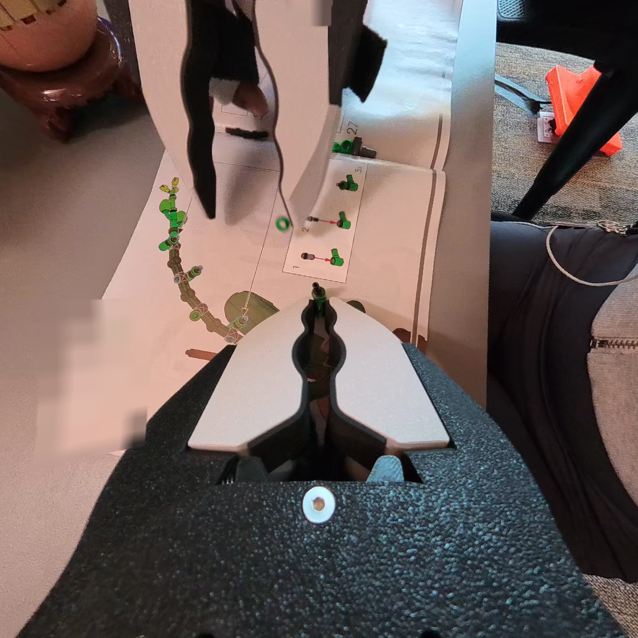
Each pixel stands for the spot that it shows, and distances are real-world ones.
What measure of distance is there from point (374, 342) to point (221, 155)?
0.533 feet

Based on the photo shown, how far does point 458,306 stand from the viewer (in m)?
0.15

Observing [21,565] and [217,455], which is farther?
[21,565]

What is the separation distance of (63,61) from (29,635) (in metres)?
0.24

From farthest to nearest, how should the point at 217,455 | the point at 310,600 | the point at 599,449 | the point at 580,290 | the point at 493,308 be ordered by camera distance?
the point at 493,308 → the point at 580,290 → the point at 599,449 → the point at 217,455 → the point at 310,600

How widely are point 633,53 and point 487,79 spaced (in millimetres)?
149

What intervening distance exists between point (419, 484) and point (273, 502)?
2.8cm

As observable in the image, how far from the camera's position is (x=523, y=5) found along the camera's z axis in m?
0.22

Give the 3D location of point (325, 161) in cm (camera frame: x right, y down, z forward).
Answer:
(0.3, -7.1, 12.1)

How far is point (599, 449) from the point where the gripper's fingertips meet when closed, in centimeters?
23.9

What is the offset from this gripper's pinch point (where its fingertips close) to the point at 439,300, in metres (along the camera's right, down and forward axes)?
(0.067, -0.002, 0.005)

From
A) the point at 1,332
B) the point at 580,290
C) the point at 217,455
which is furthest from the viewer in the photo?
the point at 580,290

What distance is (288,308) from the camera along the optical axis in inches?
4.58

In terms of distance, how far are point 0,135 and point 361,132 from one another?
241 millimetres

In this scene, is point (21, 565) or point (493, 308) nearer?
point (21, 565)

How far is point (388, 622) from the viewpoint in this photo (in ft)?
0.12

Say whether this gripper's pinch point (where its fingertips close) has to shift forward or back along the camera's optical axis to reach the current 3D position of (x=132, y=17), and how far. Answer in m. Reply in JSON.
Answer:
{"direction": "back", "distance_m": 0.042}

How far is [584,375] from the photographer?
205 mm

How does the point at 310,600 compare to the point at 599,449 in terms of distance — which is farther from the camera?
the point at 599,449

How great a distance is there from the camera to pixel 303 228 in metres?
0.16

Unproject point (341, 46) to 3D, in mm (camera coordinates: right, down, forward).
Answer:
(8, -96, 95)

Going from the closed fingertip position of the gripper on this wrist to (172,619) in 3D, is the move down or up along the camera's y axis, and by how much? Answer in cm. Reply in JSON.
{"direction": "down", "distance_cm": 5.1}

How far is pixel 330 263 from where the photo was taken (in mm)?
155

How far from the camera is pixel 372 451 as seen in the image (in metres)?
0.07

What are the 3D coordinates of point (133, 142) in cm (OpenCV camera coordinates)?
(-12.4, -11.8, 17.8)

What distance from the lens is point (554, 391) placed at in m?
0.23

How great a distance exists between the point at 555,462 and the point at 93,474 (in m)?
0.33
